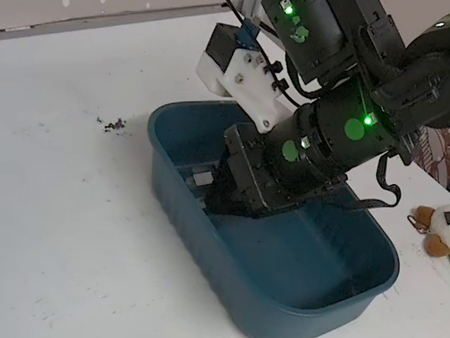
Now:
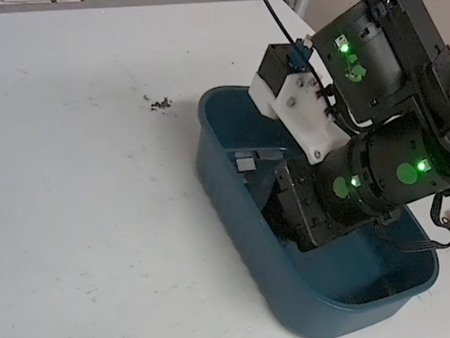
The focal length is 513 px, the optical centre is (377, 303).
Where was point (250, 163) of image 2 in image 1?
[207, 177]
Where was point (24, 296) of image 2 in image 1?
out of view
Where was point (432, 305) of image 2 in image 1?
[398, 304]
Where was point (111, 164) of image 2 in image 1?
[65, 188]
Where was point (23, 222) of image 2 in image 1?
out of view
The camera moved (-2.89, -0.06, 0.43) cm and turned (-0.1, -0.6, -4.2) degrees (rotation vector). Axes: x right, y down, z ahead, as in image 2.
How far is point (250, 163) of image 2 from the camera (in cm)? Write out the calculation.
Match in image 1: (207, 177)
Lens distortion: small, but non-square pixels can throw off triangulation
Estimated depth ≈ 51.8 cm
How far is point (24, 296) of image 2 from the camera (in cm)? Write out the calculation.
Match in image 1: out of view, so can't triangulate
Estimated depth ≈ 34.4 cm
